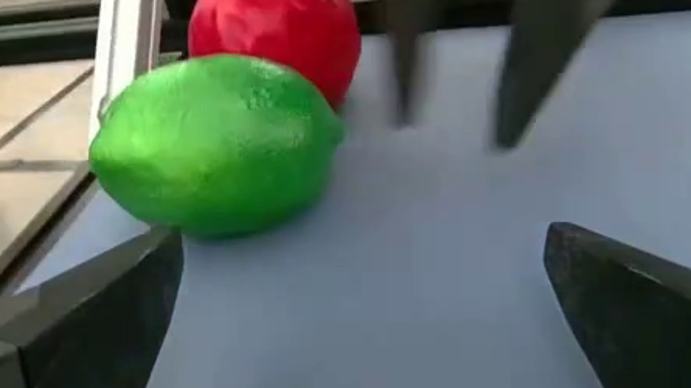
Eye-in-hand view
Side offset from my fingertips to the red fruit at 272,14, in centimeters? 2.4 to the left
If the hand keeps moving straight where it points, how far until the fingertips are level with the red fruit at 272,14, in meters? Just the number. 0.079
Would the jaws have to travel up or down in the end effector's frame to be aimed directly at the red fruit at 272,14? up
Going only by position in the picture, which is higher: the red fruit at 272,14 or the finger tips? the red fruit at 272,14
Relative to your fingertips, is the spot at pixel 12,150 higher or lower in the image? higher
